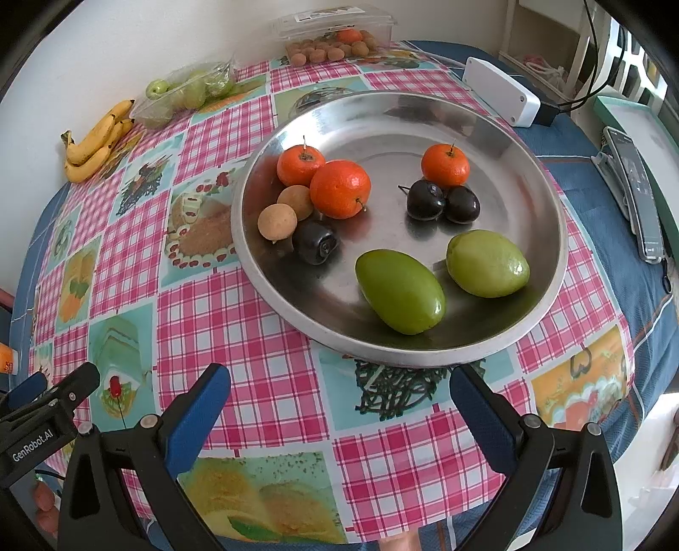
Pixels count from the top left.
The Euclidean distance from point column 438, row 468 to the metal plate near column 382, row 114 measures 27.6 cm.
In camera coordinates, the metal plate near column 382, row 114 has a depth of 19.7 cm.
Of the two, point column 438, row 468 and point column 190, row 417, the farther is point column 438, row 468.
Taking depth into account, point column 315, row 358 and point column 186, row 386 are 9.4 cm apart.
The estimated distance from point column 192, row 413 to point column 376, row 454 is 10.0 cm.
